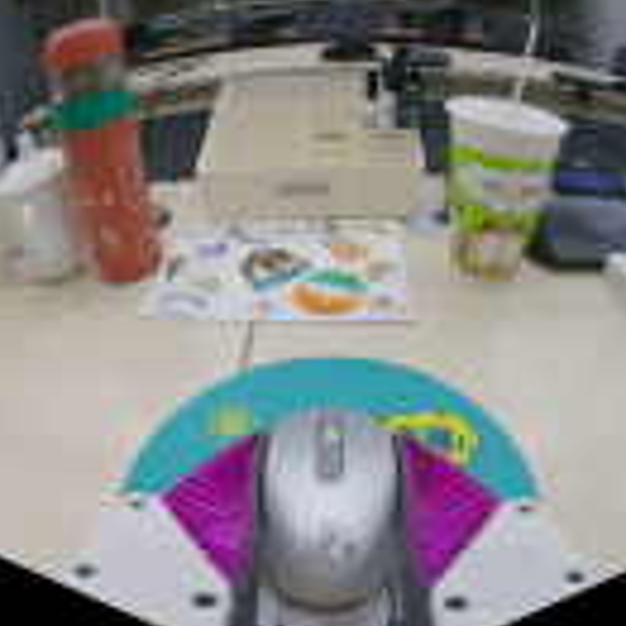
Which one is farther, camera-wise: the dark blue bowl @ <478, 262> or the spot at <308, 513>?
I don't see a dark blue bowl.
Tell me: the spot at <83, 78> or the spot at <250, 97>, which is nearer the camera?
In this photo, of the spot at <83, 78> and the spot at <250, 97>, the one closer to the camera is the spot at <83, 78>.
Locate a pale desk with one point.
<83, 394>
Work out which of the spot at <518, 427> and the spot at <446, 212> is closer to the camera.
Checking the spot at <518, 427> against the spot at <446, 212>, the one with less depth is the spot at <518, 427>.
